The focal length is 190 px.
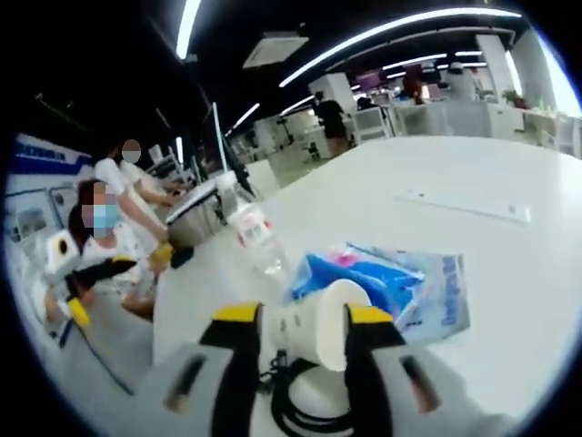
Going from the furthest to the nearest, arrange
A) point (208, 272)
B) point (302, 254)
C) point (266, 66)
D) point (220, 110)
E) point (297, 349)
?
point (220, 110) > point (266, 66) > point (208, 272) > point (302, 254) > point (297, 349)

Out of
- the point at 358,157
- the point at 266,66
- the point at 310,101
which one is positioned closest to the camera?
the point at 358,157

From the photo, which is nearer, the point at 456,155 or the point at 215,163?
the point at 456,155

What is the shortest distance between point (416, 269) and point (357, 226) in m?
0.164

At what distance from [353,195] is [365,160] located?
295 mm

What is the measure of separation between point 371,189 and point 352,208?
0.087 meters

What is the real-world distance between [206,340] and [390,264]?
0.200m

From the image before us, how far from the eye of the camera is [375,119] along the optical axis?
90.14 inches

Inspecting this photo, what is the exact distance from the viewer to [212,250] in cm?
49.1

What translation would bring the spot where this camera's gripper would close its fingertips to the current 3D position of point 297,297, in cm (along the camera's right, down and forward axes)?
(-1.4, 3.7, 9.1)

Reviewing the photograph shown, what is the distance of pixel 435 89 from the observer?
1.787 m

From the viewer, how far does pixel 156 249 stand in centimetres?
86.1

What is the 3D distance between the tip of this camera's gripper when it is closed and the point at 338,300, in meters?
0.017

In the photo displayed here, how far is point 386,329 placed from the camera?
0.247ft

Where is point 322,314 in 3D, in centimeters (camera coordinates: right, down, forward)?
(1.5, 6.2, 11.4)

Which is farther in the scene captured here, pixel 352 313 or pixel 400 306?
pixel 400 306

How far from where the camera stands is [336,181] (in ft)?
1.886

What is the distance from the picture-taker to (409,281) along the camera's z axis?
0.167 m

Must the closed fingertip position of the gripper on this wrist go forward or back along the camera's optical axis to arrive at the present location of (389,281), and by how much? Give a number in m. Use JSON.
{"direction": "forward", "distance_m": 0.047}

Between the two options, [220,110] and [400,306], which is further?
[220,110]

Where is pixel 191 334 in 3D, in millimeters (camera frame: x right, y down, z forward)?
(-181, 191, 238)

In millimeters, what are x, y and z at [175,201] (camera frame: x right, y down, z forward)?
(-900, -138, 1157)

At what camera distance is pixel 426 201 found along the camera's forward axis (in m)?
0.307

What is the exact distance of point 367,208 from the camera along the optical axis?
0.376 metres

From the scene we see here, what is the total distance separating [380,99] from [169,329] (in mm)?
3566

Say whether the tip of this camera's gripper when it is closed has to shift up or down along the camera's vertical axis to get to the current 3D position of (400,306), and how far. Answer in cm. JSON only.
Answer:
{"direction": "down", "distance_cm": 2.2}

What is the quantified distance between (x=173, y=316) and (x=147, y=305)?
0.480 meters
